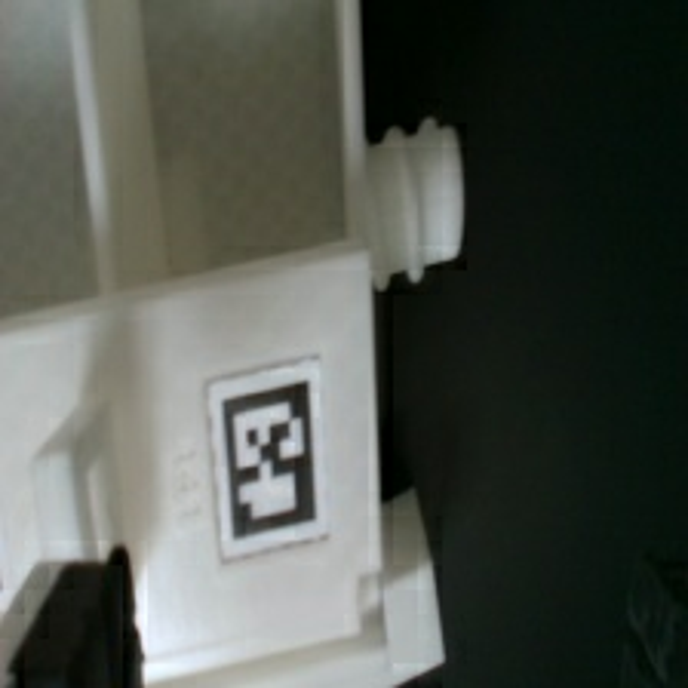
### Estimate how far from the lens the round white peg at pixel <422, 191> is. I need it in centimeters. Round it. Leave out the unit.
12

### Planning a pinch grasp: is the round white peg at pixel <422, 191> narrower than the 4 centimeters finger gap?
Yes

